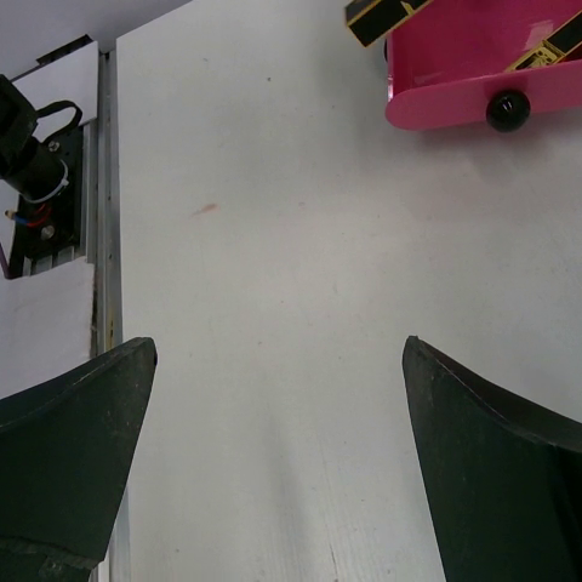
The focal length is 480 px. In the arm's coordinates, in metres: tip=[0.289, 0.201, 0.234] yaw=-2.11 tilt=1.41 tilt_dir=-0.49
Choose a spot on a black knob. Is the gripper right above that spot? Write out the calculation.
Black knob: at (507, 109)
Going straight down, the gripper lands at: (378, 470)
Gap right in the image ≈ 0.122 m
Gap up in the image ≈ 0.232 m
Image right, in the arm's axes = (cos(yaw), sin(yaw)) = (cos(-2.11), sin(-2.11)) = (-0.513, -0.858)
Image up, in the arm's axes = (-sin(yaw), cos(yaw)) = (0.858, -0.513)
Move = gap right × image right + gap up × image up = 0.122 × (-0.513, -0.858) + 0.232 × (0.858, -0.513) = (0.136, -0.224) m
New position = tip + move = (0.289, 0.201) + (0.136, -0.224) = (0.425, -0.023) m
Length of the move = √(0.136² + (-0.224)²) = 0.262 m
Lined up (within 0.02 m)? 0.262 ≥ 0.02, so no
